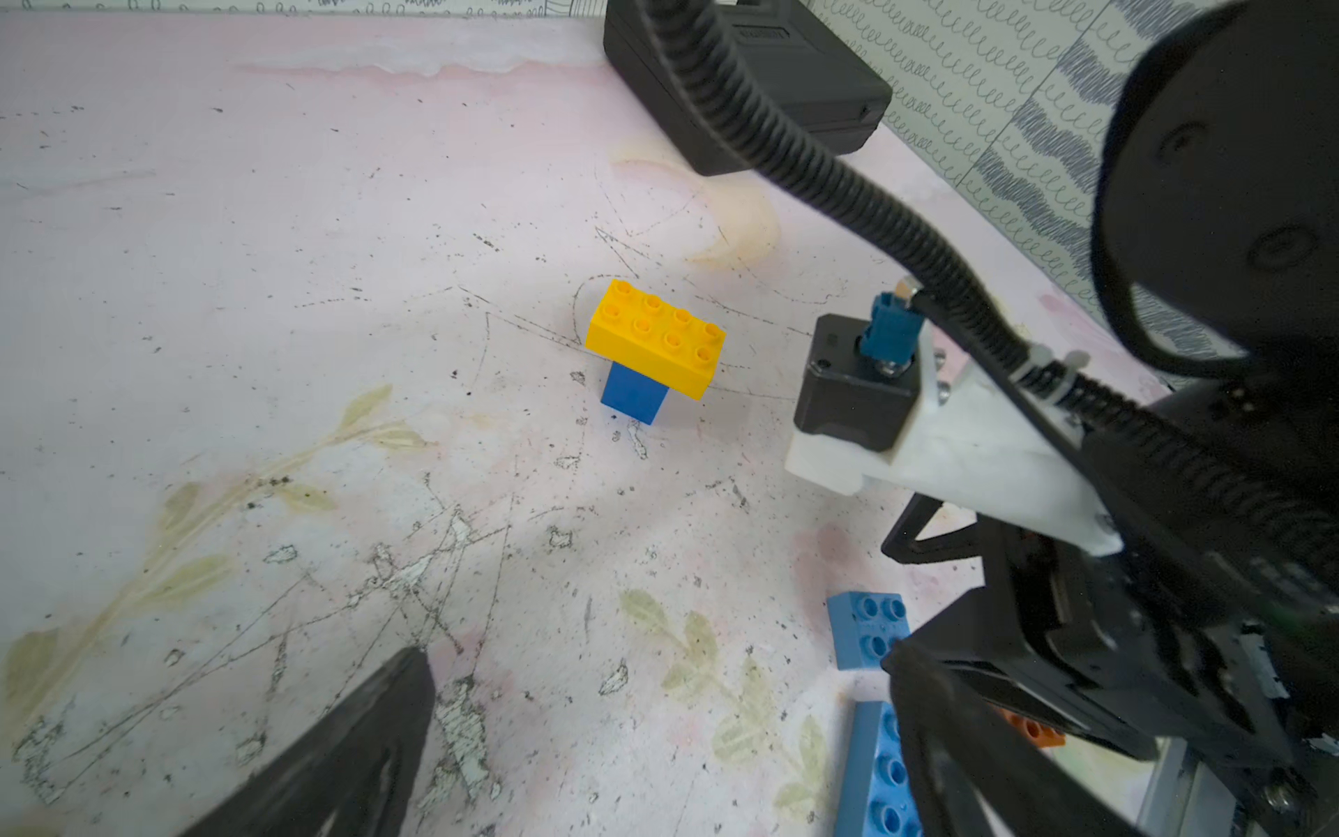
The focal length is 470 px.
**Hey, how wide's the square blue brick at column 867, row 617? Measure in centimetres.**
3.7

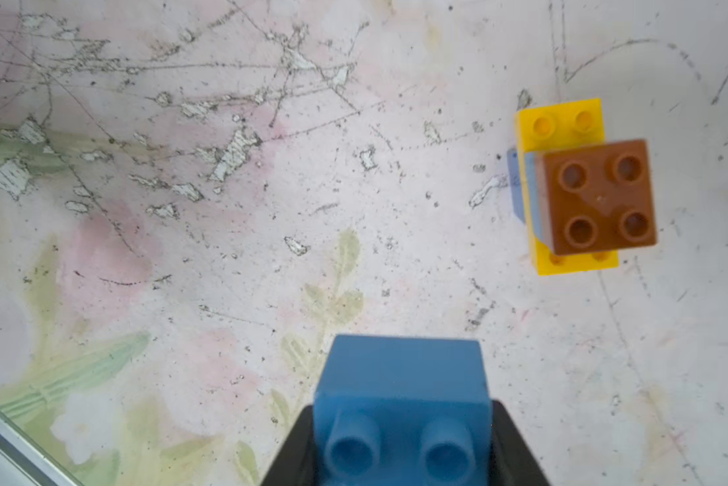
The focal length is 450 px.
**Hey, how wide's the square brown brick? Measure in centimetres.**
3.4

